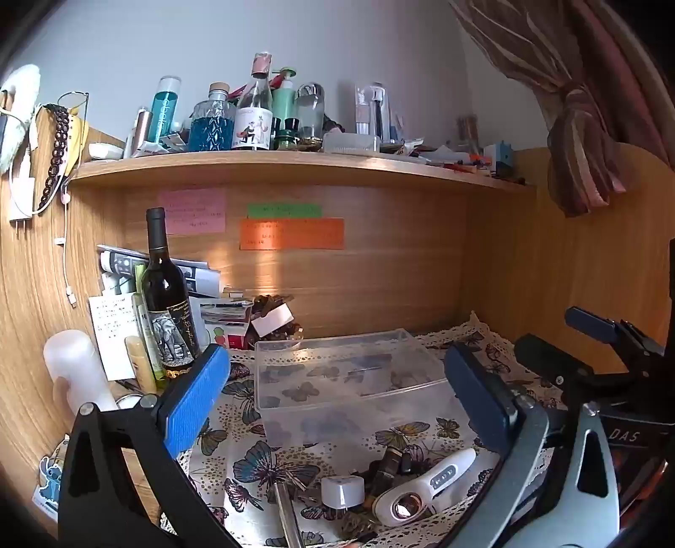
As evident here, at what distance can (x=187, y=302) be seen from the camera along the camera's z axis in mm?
313

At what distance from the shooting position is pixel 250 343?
0.439m

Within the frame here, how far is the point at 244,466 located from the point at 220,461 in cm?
3.0

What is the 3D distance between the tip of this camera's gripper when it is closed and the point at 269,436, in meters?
0.212

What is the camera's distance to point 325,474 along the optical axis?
0.226 m

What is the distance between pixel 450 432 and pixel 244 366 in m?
0.340

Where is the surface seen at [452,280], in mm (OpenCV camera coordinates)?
(289, 20, 613)

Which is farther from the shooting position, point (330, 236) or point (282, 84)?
point (330, 236)

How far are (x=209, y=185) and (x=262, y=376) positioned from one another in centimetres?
36.0

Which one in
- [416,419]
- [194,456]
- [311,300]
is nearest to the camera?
[194,456]

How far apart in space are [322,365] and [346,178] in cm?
32.6

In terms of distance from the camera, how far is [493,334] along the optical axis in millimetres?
479

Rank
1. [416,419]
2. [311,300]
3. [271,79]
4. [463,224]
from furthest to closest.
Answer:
1. [463,224]
2. [311,300]
3. [271,79]
4. [416,419]

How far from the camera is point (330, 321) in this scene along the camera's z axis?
556 millimetres

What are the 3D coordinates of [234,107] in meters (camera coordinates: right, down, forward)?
(-0.137, -0.219, 0.272)

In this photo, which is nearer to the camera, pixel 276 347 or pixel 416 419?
pixel 416 419

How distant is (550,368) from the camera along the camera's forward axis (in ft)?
0.307

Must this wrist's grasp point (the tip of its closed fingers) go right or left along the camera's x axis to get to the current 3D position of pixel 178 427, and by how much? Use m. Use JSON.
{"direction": "left", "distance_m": 0.049}

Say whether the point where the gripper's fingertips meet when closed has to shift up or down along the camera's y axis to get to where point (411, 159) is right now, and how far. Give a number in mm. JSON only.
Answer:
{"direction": "up", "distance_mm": 181}

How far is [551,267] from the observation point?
1.139ft

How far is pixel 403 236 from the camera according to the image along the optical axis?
1.824 ft

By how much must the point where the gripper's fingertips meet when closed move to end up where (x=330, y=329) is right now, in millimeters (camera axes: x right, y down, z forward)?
(-17, 90, 430)

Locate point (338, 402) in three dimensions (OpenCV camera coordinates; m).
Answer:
(0.001, 0.143, 0.260)

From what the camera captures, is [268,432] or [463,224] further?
[463,224]

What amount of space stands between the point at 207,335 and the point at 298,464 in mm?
246

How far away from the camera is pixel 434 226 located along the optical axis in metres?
0.568

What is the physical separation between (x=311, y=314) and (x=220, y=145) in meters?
0.376
